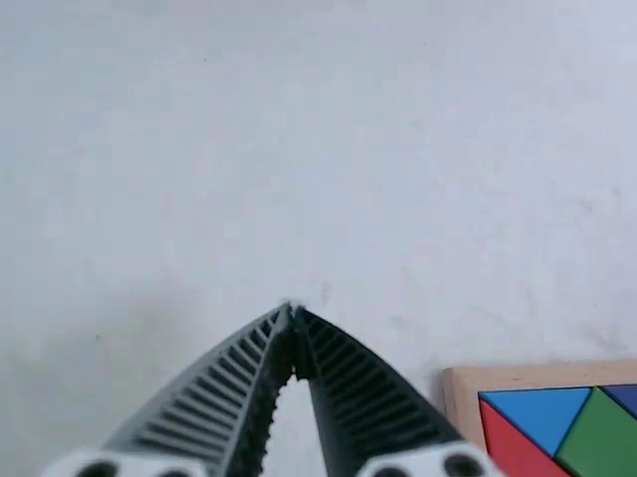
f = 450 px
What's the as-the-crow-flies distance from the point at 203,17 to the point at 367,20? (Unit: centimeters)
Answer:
roughly 9.4 cm
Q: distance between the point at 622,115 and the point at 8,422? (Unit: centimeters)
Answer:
roughly 32.9 cm
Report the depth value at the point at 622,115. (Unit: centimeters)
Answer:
roughly 25.7 cm
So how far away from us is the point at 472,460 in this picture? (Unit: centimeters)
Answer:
roughly 7.5 cm
